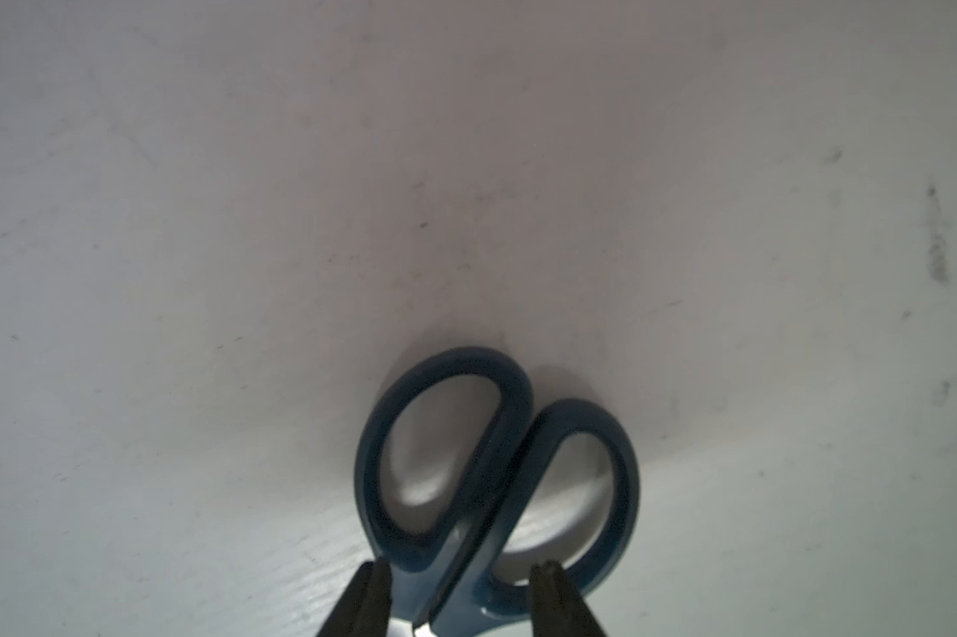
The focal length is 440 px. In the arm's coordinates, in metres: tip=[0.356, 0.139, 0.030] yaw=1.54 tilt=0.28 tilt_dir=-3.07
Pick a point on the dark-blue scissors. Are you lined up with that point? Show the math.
Dark-blue scissors: at (497, 453)
Going straight down, the gripper lands at: (455, 542)
Error right in the picture: about 0.010 m
Error up in the picture: about 0.021 m
Picture right, in the arm's axes = (cos(yaw), sin(yaw)) = (cos(1.54), sin(1.54)) = (0.031, 1.000)
Picture up, in the arm's axes = (-sin(yaw), cos(yaw)) = (-1.000, 0.031)
Move = error right * picture right + error up * picture up = 0.010 * (0.031, 1.000) + 0.021 * (-1.000, 0.031) = (-0.021, 0.011) m
Goal = tip + move = (0.356, 0.139) + (-0.021, 0.011) = (0.335, 0.150) m
Length of the move = sqrt((-0.021)^2 + 0.011^2) = 0.024 m
Lined up (within 0.02 m)? 0.024 >= 0.02, so no
